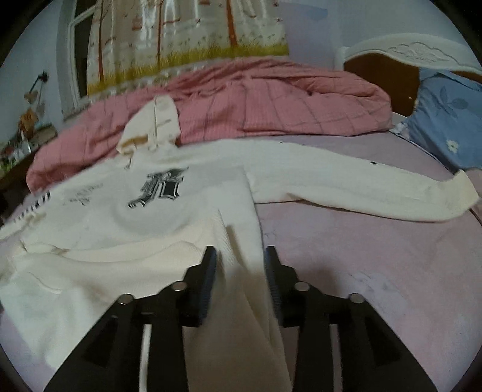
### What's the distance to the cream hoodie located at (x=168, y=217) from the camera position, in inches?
Roughly 10 inches.

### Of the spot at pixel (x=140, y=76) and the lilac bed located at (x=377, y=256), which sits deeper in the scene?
The spot at pixel (x=140, y=76) is further.

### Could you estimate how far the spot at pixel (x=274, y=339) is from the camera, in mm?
The spot at pixel (x=274, y=339) sits about 99 millimeters away.

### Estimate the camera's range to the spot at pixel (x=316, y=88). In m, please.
Roughly 0.56 meters from the viewpoint.

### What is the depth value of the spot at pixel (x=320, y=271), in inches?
6 inches or so.

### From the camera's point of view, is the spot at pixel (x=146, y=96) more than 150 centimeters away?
No

